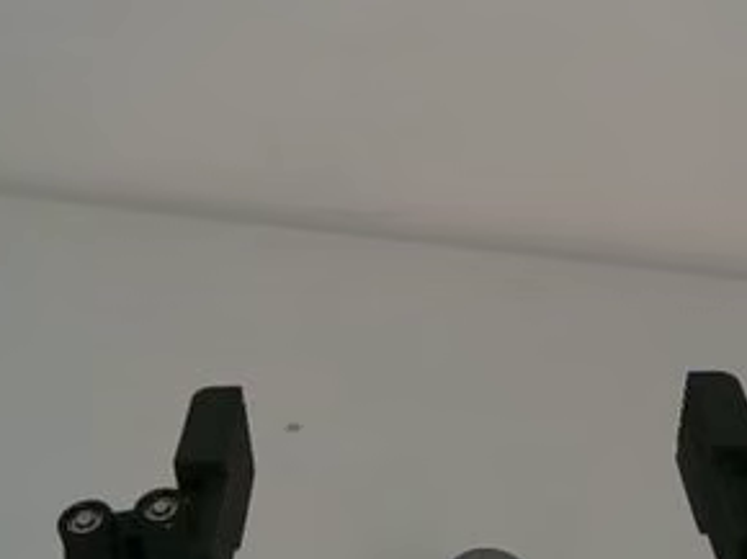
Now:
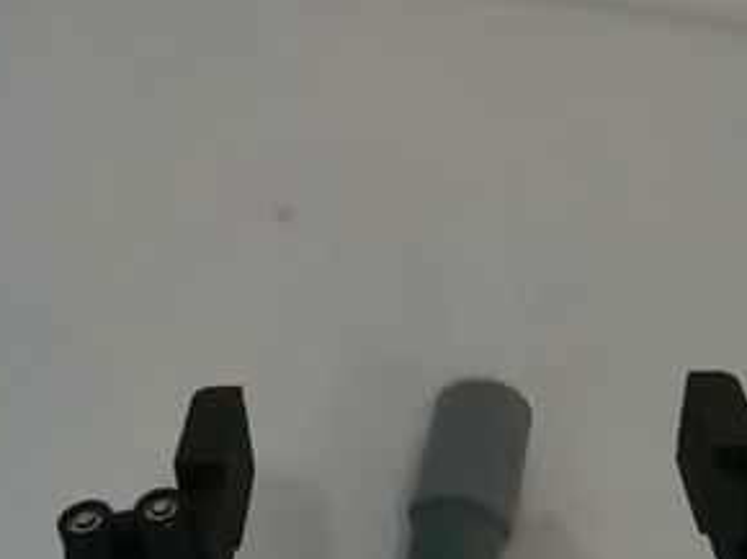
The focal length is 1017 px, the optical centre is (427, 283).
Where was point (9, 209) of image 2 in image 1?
[37, 415]
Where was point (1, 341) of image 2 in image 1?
[30, 533]
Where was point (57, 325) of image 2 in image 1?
hidden
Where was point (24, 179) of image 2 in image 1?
[51, 387]
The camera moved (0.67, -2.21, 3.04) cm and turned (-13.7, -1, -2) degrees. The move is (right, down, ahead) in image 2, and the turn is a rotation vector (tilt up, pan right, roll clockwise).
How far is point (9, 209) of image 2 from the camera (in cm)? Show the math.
Same point in image 1: (37, 415)
Lens distortion: small
With the camera's turn undone = (37, 415) rotated by (13.7, 1, 2) degrees = (57, 157)
Parallax in y = 157 − 209 = -52 px
Pixels from centre = 157 − 283 = -126 px
Depth = (focal length × move down − pixels from centre × move ahead) / parallax = (1017 × (-2.21) − (-126) × 3.04) / (-52) = (-2247.57 − (-383.04)) / (-52) = -1864.53 / (-52) = 35.9 cm
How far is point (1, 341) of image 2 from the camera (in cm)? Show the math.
Same point in image 1: (30, 533)
Lens distortion: small
With the camera's turn undone = (30, 533) rotated by (13.7, 1, 2) degrees = (57, 271)
Parallax in y = 271 − 341 = -70 px
Pixels from centre = 271 − 283 = -12 px
Depth = (focal length × move down − pixels from centre × move ahead) / parallax = (1017 × (-2.21) − (-12) × 3.04) / (-70) = (-2247.57 − (-36.48)) / (-70) = -2211.09 / (-70) = 31.6 cm
